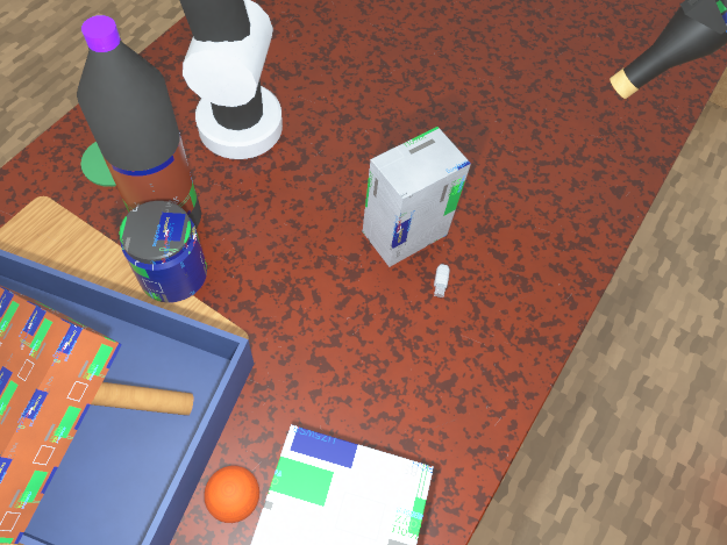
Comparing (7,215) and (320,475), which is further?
(7,215)

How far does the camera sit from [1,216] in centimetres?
84.1

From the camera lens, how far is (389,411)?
0.749m

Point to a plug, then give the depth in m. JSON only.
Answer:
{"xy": [441, 280], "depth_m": 0.821}

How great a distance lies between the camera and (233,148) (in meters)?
0.884

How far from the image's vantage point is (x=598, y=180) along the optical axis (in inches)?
36.64

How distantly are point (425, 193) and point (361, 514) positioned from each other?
34.6 cm

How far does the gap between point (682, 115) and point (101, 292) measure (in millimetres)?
871

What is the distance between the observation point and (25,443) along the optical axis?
0.571 meters

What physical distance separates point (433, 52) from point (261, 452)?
0.674 meters

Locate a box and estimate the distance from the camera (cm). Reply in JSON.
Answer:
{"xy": [413, 194], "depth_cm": 71.3}

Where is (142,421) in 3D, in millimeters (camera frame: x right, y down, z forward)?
(-249, 167, 722)

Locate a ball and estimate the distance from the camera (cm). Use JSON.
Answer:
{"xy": [232, 494], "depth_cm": 64.1}

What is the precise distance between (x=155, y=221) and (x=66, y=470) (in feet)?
0.939

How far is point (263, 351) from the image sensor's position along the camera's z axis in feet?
2.542

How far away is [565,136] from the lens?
3.172 feet

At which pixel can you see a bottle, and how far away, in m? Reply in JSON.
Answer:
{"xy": [693, 38], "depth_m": 0.674}

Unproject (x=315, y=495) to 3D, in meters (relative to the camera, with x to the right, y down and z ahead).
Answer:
(-0.047, 0.220, 0.636)

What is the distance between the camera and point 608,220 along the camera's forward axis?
899 millimetres

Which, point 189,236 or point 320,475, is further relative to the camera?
point 189,236
